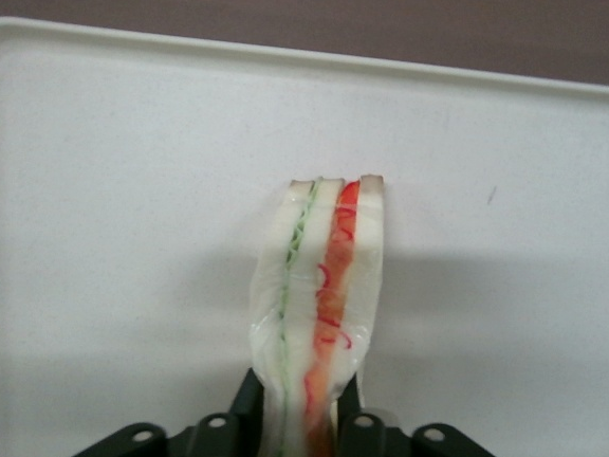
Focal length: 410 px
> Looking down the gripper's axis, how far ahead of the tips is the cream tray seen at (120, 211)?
5.2 centimeters
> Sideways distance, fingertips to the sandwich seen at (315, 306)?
0.6 centimeters right
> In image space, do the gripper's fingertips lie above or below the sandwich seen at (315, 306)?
below
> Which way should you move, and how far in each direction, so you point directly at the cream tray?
9.4 centimeters left, then 6.8 centimeters up
